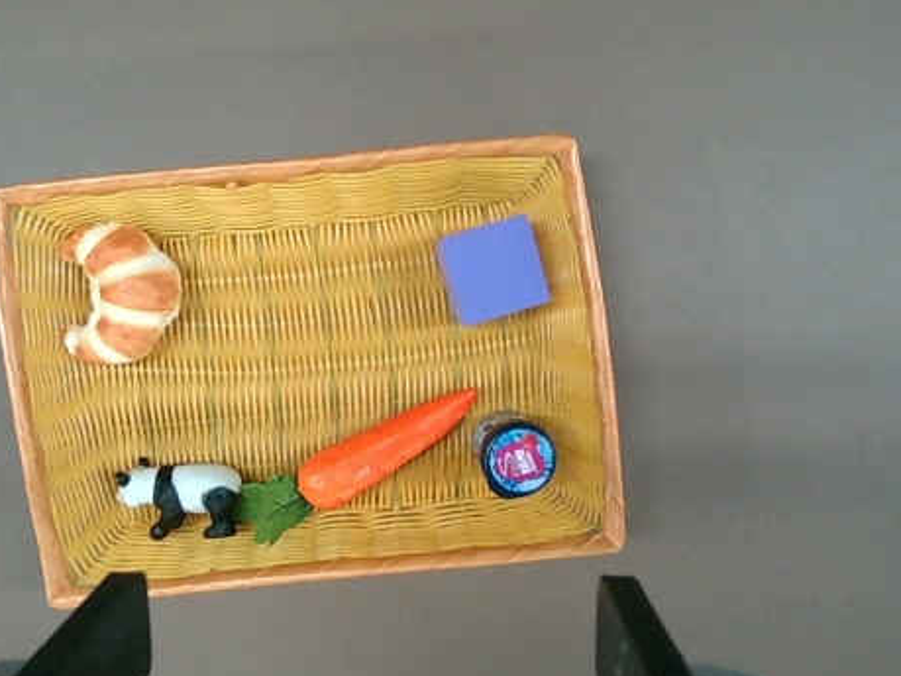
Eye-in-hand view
Operator: How far is the croissant displaced vertically from the end effector's aim, in the end effector frame?
A. up: 6.3 cm
B. down: 6.3 cm
Robot: A.
Operator: Tell me how far the end effector's fingertips are from the orange toy carrot.
A. 37.7 cm
B. 17.3 cm
C. 3.7 cm
D. 8.0 cm
Robot: A.
Operator: Does the croissant appear on the left or right relative to the tool tip?
A. right
B. left
Robot: B.
Operator: How far is it, along the gripper's heading, from the fingertips to the croissant?
A. 9.1 cm
B. 18.0 cm
C. 35.6 cm
D. 4.6 cm
Robot: C.
